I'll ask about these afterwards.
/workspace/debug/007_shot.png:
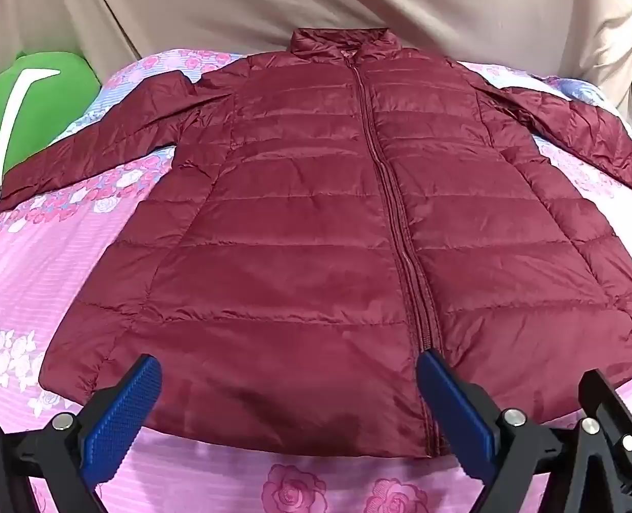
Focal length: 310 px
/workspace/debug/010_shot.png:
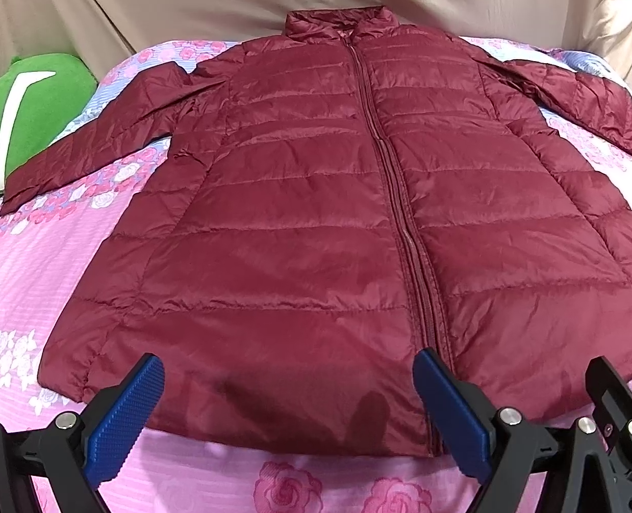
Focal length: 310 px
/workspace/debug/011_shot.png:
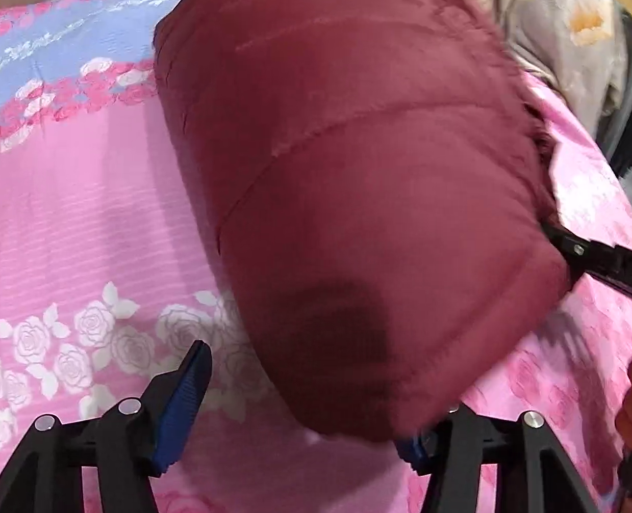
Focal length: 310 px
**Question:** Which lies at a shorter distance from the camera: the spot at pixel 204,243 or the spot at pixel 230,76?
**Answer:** Should be the spot at pixel 230,76.

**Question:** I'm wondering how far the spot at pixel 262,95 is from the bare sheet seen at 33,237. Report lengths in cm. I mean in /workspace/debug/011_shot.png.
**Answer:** Looks like 14.5 cm.

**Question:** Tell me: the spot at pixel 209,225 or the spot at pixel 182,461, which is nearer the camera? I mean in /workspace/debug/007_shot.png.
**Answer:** The spot at pixel 182,461, I think.

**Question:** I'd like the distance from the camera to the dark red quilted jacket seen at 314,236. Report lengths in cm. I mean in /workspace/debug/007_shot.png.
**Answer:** Around 22.5 cm.

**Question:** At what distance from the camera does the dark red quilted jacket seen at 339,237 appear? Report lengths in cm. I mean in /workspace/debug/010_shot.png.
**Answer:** I'd say 19.8 cm.

